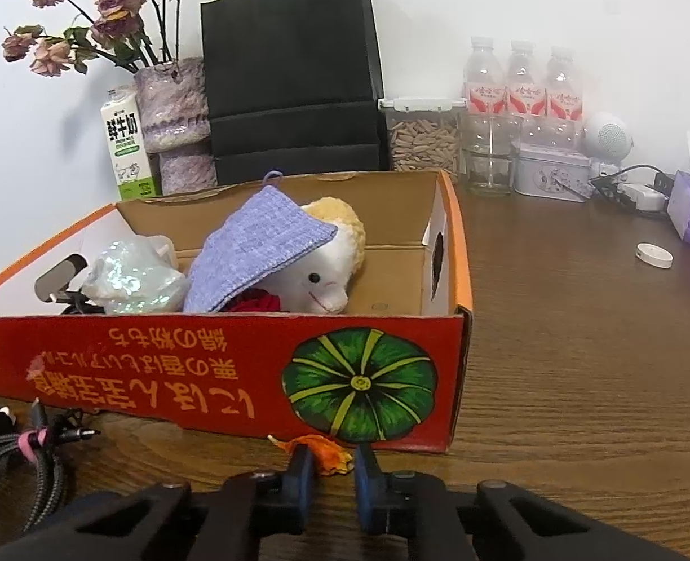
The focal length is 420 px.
Depth reading at pixel (260, 354)?
[a] 10cm [b] 15cm [c] 23cm
[b]
What's the camera's distance to the small orange scrap at (327, 450)?
[a] 12cm [b] 8cm [c] 6cm [d] 16cm
[d]
Hey, which is nearer the camera, pixel (400, 149) or pixel (445, 244)?
[a] pixel (445, 244) [b] pixel (400, 149)
[a]
For this image, determine the depth of pixel (405, 390).
[a] 7cm [b] 11cm [c] 15cm
[c]
what is distance of pixel (673, 177) to the camera
[a] 54cm [b] 35cm
[a]
Estimate the distance that separates pixel (291, 255) and the small orange scrap at (327, 450).
[a] 9cm [b] 6cm
[a]
I'd like the distance from the camera to pixel (75, 250).
[a] 61cm [b] 33cm [c] 111cm
[b]
